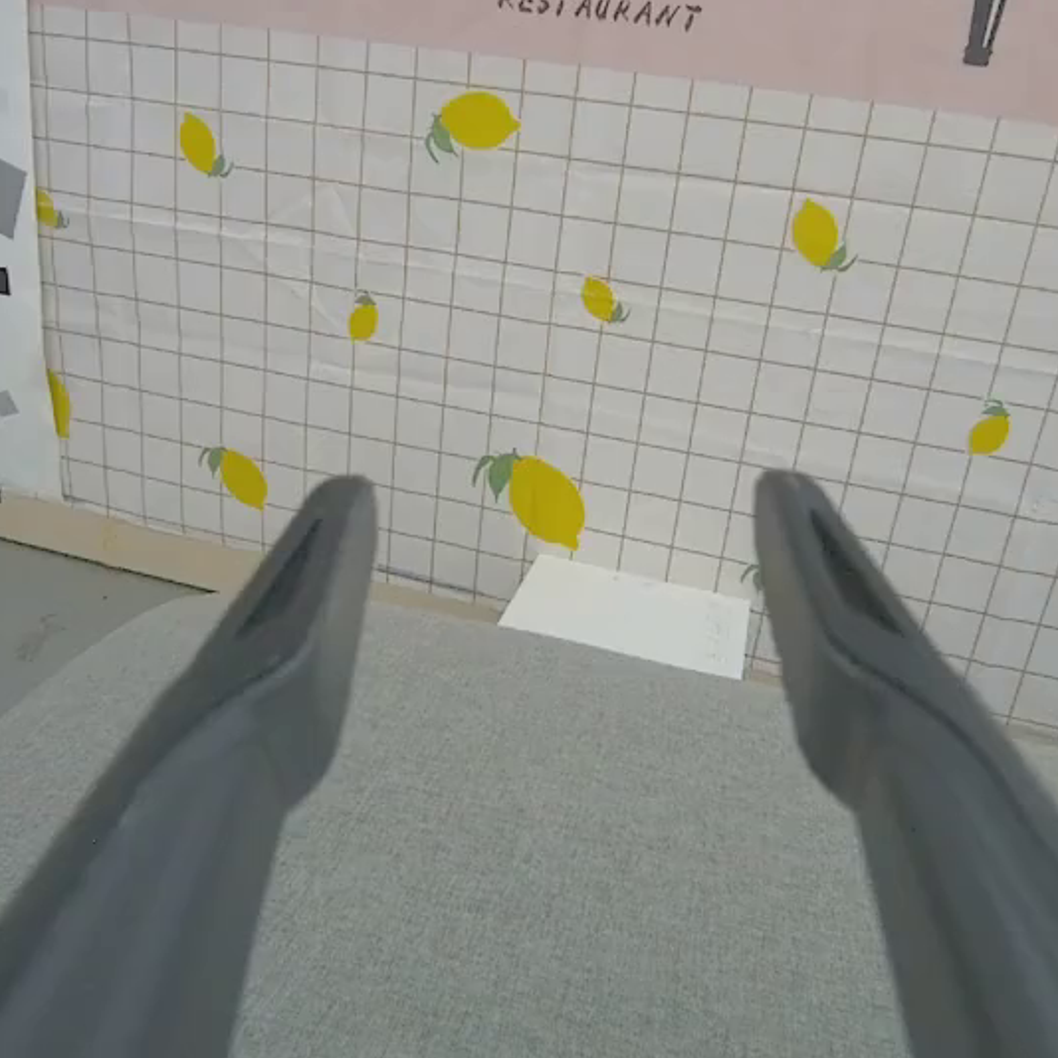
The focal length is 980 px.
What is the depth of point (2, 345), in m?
1.123
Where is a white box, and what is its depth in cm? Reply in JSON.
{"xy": [629, 615], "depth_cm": 92.7}
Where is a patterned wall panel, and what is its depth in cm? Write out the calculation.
Pixel: (747, 214)
Endpoints: (676, 582), (743, 87)
Apparent span = √((743 - 676)² + (582 - 87)²) = 500 px
Physical span ≈ 47.3 cm
Distance from the camera = focal length · physical span / apparent span = 980 · 47.3 / 500 = 92.7 cm
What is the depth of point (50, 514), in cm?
119.5
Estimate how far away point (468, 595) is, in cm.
106.2
